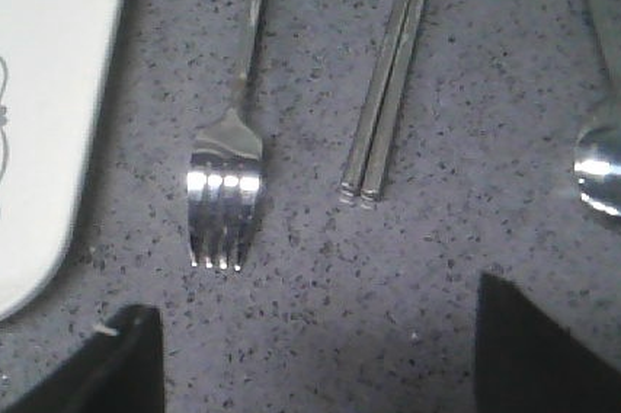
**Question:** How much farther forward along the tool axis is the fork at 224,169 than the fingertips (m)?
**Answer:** Something like 0.129 m.

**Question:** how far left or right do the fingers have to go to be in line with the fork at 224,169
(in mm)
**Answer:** Approximately 33 mm to the left.

